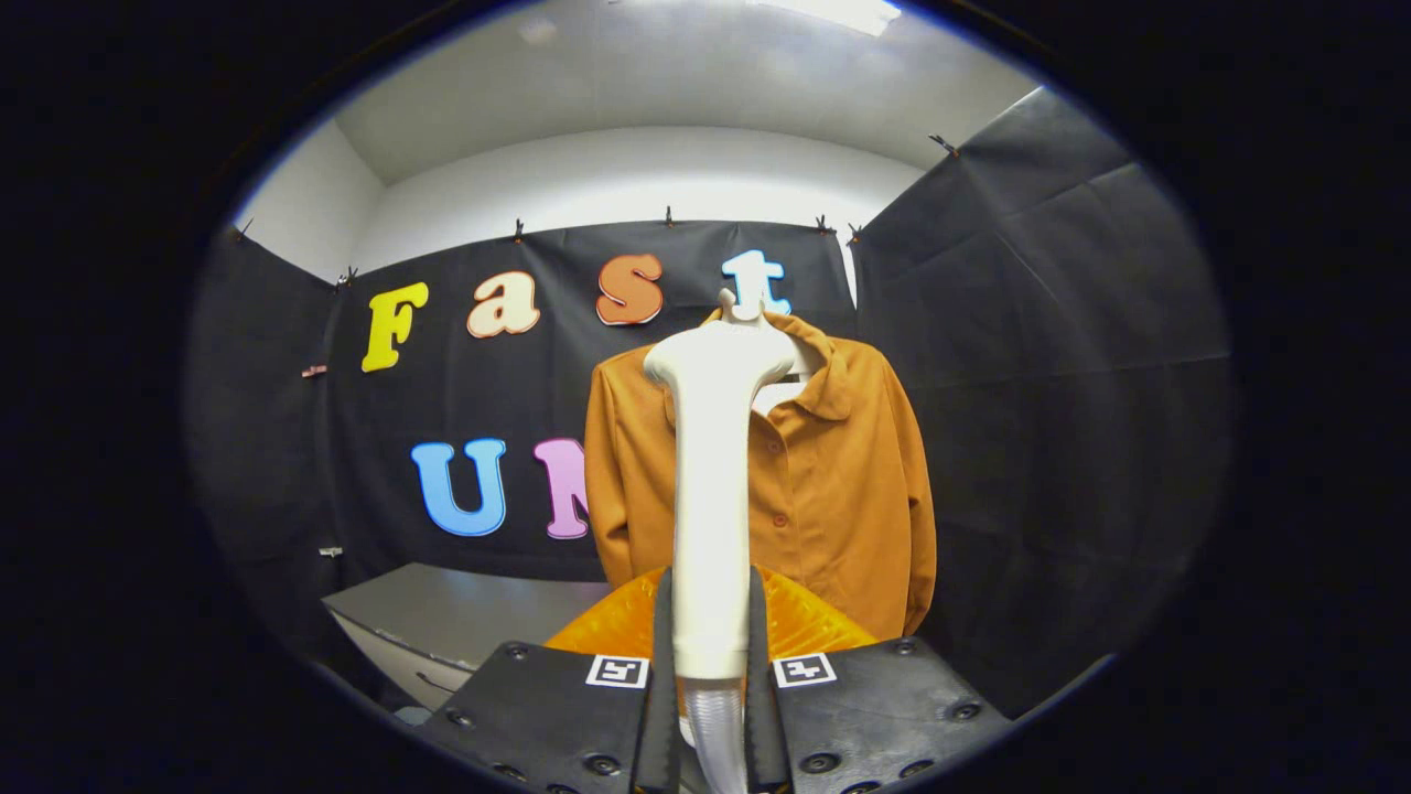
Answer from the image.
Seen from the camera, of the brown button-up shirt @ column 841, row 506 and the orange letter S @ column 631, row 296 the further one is the orange letter S.
